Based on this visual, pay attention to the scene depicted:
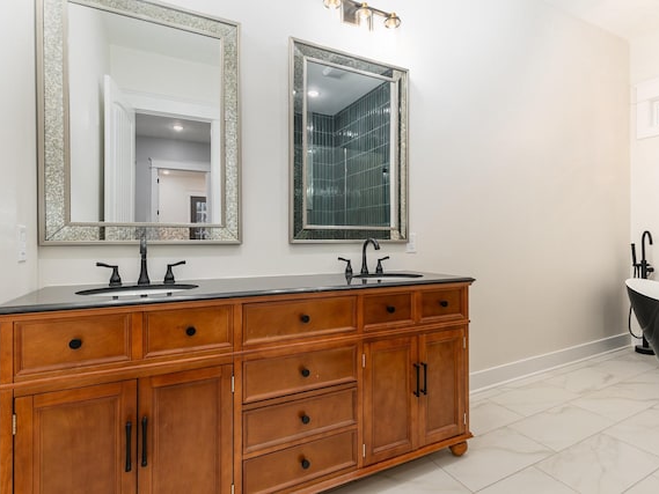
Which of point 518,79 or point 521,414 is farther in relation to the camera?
point 518,79

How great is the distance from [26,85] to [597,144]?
14.2 feet

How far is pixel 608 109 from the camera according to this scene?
3.65 metres

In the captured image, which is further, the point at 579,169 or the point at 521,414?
the point at 579,169

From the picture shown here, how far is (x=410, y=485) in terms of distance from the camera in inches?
71.0

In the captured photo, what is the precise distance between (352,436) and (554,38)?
11.9ft

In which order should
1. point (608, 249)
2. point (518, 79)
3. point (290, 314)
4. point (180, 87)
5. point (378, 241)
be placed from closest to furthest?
point (290, 314), point (180, 87), point (378, 241), point (518, 79), point (608, 249)

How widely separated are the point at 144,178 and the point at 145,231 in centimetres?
27

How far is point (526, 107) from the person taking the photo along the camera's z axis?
310 cm

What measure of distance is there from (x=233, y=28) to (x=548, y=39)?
278 cm

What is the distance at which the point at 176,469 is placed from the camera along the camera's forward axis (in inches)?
54.0

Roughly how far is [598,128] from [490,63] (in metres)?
1.53

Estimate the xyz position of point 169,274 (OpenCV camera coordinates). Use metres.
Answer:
(-0.76, 0.13, 1.82)

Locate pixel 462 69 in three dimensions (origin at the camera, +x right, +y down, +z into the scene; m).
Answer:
(1.00, -1.32, 2.78)

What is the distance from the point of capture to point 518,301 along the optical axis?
10.0 feet

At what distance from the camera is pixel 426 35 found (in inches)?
103

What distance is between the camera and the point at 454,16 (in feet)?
8.97

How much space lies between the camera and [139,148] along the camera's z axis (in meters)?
1.88

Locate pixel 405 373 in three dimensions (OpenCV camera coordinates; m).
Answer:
(0.38, 0.62, 1.84)

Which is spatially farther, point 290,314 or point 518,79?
point 518,79

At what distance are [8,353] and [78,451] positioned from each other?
39cm

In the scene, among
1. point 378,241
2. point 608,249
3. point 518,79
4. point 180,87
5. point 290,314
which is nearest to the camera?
point 290,314

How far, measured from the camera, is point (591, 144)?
352 centimetres
